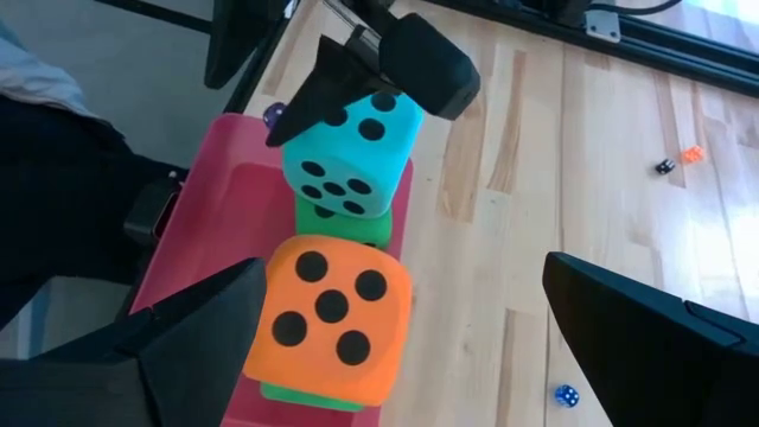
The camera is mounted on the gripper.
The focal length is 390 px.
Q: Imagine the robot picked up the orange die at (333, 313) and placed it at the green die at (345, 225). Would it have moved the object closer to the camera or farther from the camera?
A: farther
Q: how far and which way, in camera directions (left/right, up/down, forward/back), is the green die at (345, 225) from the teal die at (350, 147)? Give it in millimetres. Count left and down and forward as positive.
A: (8, 50, 64)
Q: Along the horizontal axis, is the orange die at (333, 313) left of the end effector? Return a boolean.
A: True
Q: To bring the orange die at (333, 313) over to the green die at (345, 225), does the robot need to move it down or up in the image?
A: up
